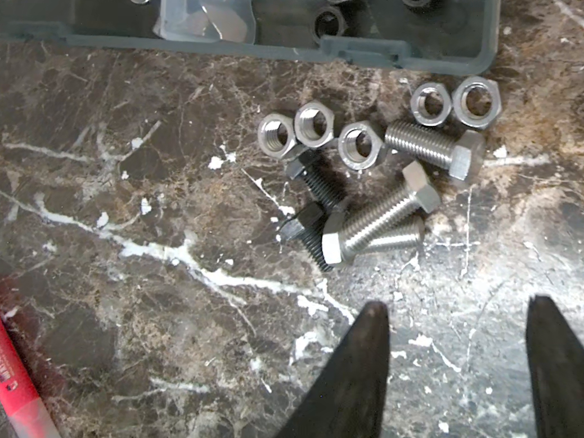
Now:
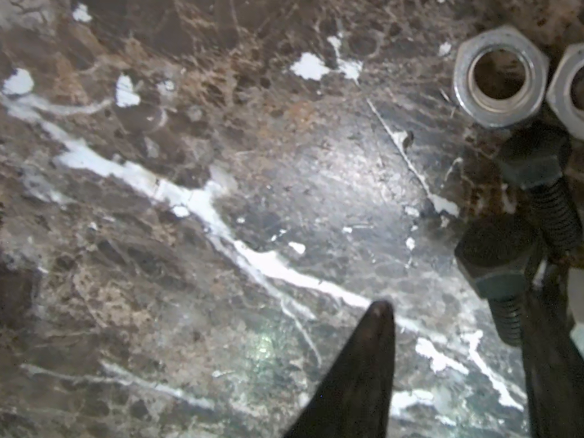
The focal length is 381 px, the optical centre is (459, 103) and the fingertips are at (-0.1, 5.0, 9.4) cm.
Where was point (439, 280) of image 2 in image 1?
[297, 254]
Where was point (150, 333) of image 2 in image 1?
[171, 347]
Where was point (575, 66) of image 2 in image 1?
[301, 118]
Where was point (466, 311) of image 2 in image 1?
[314, 269]
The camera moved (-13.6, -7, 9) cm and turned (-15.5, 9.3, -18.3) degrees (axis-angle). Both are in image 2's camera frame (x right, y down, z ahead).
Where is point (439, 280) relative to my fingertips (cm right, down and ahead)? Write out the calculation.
Match in image 1: (297, 254)
Lens distortion: small
With the camera's turn undone = (297, 254) rotated by (15.5, -9.3, 18.3) degrees = (203, 84)
Disparity in x = 203 - 439 = -236 px
Pixels from centre = 203 - 459 = -256 px
Depth = (focal length × move right - pixels from centre × move ahead) / disparity = (381 × (-13.6) - (-256) × 9) / (-236) = (-5181.6 - (-2304)) / (-236) = -2877.6 / (-236) = 12.2 cm
Right of the camera ≈ -0.7 cm
Down from the camera ≈ 5.3 cm
From the fingertips = (right, down, depth) - fingertips = (-0.7, 5.3, 12.2) - (-0.1, 5.0, 9.4) = (-0.6, 0.3, 2.8) cm
If I closed now, would that point be between the fingertips? no
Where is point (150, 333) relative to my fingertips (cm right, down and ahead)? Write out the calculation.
Match in image 1: (171, 347)
Lens distortion: small
With the camera's turn undone = (171, 347) rotated by (15.5, -9.3, 18.3) degrees = (45, 135)
Disparity in y = 135 - 333 = -198 px
Pixels from centre = 135 - 103 = 32 px
Depth = (focal length × move down - pixels from centre × move ahead) / disparity = (381 × (-7) - 32 × 9) / (-198) = (-2667 - 288) / (-198) = -2955 / (-198) = 14.9 cm
Right of the camera ≈ -12.2 cm
Down from the camera ≈ 8.5 cm
From the fingertips = (right, down, depth) - fingertips = (-12.2, 8.5, 14.9) - (-0.1, 5.0, 9.4) = (-12.1, 3.5, 5.5) cm
If I closed now, would that point be between the fingertips? no
